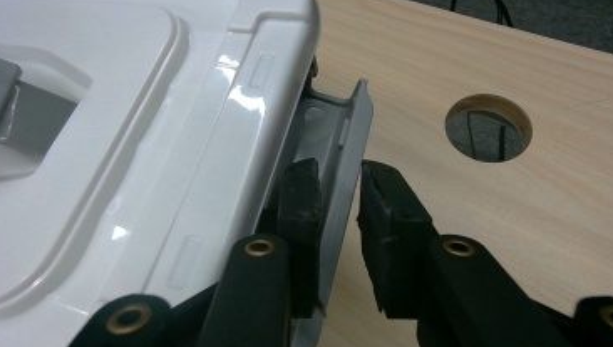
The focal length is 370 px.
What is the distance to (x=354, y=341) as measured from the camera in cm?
18.4

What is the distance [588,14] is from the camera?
3.325 feet

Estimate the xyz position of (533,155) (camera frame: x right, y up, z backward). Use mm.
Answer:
(132, 11, -210)

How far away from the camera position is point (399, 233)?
0.237 ft

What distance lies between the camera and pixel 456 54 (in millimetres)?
251

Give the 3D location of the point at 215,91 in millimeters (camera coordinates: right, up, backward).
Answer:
(-26, 24, -105)

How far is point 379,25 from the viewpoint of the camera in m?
0.275

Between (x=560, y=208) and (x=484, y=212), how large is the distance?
38mm

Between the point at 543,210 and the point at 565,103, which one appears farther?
the point at 565,103

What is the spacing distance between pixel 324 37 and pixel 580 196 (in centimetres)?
19.8

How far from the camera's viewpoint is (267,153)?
0.092 metres

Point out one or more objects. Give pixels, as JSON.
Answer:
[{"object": "grey side latch", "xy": [344, 145]}]

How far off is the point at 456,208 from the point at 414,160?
0.038m

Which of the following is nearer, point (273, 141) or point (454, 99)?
point (273, 141)

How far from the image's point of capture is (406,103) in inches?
9.46

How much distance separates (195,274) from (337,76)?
0.208 meters

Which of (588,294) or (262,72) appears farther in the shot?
(588,294)

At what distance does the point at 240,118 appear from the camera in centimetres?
11.2
